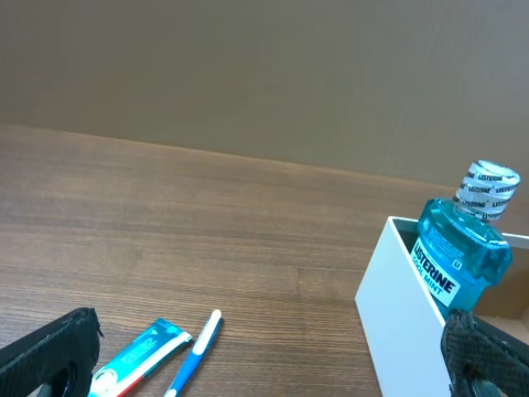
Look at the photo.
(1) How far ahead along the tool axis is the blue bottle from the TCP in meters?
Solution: 0.137 metres
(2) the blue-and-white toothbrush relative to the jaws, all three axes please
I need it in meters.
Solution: Left by 0.052 metres, down by 0.147 metres and forward by 0.128 metres
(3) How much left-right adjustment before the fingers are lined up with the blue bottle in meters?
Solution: Right by 0.133 metres
